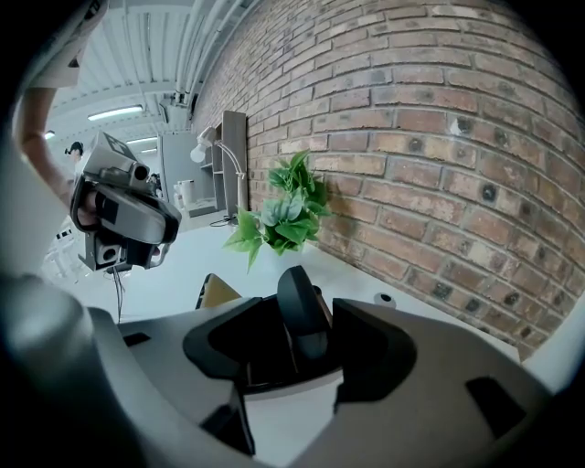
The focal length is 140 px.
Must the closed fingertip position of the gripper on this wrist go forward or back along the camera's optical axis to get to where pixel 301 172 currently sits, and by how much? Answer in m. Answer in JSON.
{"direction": "forward", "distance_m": 0.181}

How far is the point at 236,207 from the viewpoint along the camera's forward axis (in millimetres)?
767

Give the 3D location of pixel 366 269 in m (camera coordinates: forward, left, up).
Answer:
(0.373, -0.205, -0.107)

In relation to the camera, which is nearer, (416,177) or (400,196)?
(416,177)

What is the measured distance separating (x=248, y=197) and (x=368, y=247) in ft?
2.40

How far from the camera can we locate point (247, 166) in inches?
28.94

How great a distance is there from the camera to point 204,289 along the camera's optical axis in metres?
0.10

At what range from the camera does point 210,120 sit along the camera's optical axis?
1.17m

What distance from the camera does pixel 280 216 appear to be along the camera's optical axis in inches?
11.95

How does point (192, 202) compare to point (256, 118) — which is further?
point (192, 202)

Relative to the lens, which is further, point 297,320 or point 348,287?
point 348,287

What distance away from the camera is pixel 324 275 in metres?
0.37

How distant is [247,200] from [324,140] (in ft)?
1.96

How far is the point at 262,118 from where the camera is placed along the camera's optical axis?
53.4cm

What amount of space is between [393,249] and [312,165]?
1.118 feet

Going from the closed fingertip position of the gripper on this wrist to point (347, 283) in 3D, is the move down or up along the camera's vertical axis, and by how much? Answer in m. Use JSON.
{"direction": "down", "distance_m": 0.081}

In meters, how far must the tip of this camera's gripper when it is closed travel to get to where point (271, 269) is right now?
0.29

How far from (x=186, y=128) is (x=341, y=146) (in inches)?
189.79

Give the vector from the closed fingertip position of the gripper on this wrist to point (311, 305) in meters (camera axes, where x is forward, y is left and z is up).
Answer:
(-0.033, -0.016, 0.011)

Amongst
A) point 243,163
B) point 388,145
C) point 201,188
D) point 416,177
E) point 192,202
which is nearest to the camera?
point 416,177

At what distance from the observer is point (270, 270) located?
0.38 metres

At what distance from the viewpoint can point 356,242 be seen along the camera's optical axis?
1.247ft

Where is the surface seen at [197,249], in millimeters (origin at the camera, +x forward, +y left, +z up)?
(442, 357, -60)

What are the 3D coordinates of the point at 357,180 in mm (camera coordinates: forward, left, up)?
(329, -160, 135)

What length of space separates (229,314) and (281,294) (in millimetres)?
33

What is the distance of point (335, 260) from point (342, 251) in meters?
0.04

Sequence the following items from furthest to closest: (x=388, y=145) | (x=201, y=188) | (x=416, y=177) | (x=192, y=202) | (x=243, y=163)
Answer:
(x=201, y=188) > (x=192, y=202) > (x=243, y=163) > (x=388, y=145) > (x=416, y=177)
